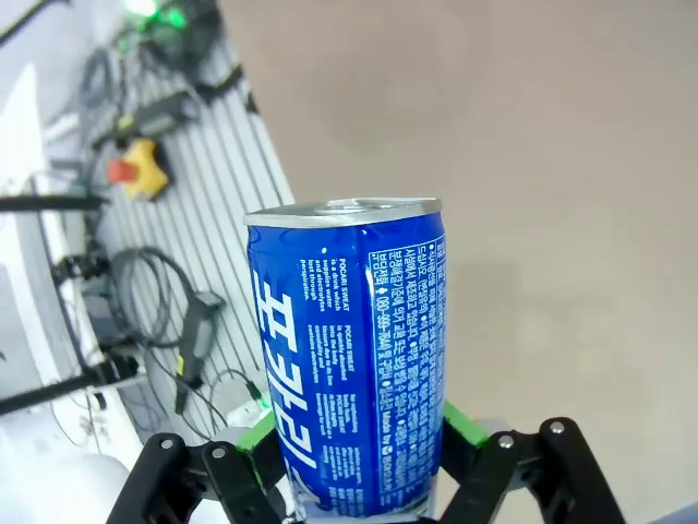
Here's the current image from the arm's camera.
Estimate the distance from the camera to the surface at (474, 499). (Unit: centimetres) Just the number. Answer: 8.0
In this image, which is closer: the surface at (363, 411) or the surface at (618, 67)? Answer: surface at (363, 411)
Work out how far the surface at (215, 55) is from the camera's viewpoint. (Unit: centimetres) Just the number. Answer: 42.4
Which is nearer to the camera, would you say: the surface at (432, 406) or the surface at (492, 378)? Answer: surface at (432, 406)
What distance is the surface at (579, 466) from the camera at? (Unit: centimetres) Just the number. Answer: 8.2
